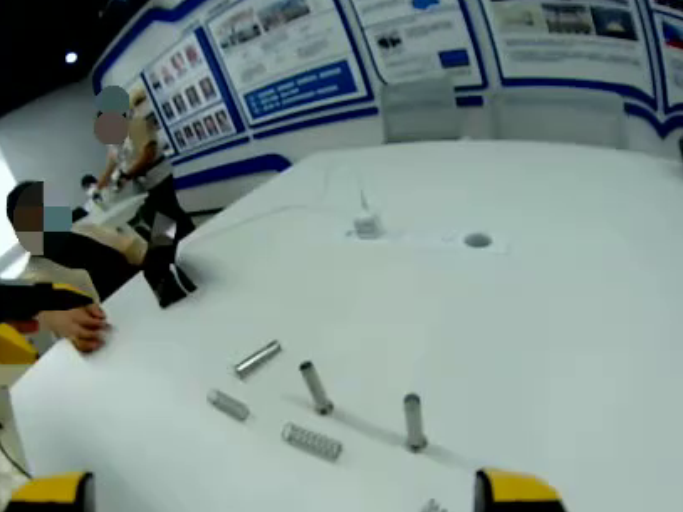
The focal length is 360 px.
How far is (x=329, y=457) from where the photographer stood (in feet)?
0.798

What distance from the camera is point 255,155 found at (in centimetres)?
297.4

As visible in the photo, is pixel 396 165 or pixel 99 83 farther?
pixel 99 83

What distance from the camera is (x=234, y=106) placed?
8.966ft

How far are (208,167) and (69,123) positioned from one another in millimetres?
2229

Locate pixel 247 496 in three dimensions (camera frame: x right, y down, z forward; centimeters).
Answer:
(-6.9, 18.8, 22.4)

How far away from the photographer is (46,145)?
3.076 m

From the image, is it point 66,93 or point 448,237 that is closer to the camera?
point 448,237

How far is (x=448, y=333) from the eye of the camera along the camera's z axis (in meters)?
0.336

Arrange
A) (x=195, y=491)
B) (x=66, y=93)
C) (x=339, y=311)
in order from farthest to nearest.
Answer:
(x=66, y=93) > (x=339, y=311) > (x=195, y=491)

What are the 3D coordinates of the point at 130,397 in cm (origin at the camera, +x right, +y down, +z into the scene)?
(-26.3, 17.2, 35.8)

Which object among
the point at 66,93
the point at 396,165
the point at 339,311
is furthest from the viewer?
the point at 66,93

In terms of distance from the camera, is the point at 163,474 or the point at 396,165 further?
the point at 396,165

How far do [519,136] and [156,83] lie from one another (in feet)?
11.195

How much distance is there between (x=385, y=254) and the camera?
50.0 centimetres

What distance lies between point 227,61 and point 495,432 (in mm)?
3013

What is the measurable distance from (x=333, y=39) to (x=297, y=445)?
93.56 inches

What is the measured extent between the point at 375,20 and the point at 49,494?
92.64 inches

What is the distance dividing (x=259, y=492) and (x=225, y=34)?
2.978m

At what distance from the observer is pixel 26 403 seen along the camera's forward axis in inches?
15.27

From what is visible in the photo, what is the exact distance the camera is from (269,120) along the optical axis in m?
2.669

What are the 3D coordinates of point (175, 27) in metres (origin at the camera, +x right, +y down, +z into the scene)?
(-1.345, -2.133, 2.430)

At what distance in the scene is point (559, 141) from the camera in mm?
814
